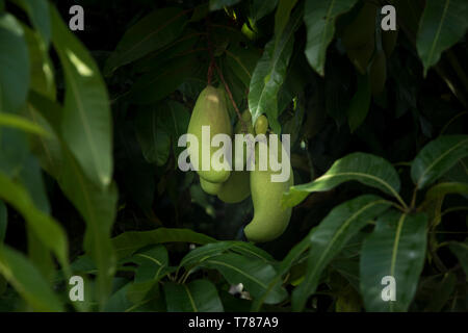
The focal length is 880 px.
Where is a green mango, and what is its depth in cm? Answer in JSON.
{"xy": [267, 202], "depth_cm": 107.7}
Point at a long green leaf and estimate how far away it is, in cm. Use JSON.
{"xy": [83, 106], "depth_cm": 77.7}
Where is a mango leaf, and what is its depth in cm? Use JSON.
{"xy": [84, 200], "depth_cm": 79.7}
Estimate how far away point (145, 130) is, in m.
1.283
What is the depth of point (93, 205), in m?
0.793
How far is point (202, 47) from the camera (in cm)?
126.1
